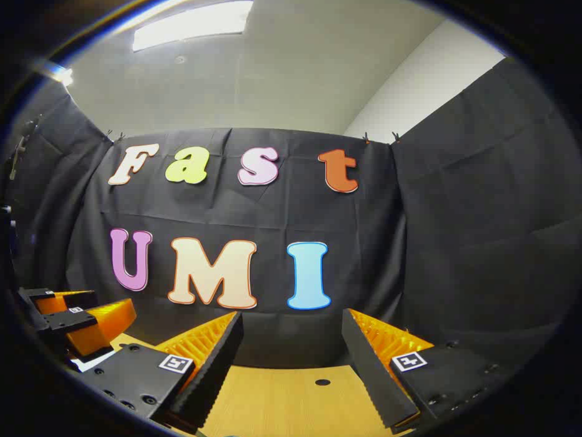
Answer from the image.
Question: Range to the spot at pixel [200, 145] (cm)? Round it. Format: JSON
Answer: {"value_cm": 96}

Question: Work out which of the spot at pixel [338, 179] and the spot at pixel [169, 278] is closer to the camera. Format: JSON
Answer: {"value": "spot at pixel [169, 278]"}

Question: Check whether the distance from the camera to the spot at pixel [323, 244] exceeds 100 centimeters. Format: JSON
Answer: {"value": false}

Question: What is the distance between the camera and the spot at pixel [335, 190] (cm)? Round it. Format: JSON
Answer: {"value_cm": 94}

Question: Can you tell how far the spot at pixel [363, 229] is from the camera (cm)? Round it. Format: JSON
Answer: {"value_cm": 88}

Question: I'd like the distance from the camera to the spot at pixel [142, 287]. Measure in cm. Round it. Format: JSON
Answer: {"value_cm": 63}

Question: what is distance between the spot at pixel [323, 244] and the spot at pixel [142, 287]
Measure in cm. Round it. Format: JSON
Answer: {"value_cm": 83}

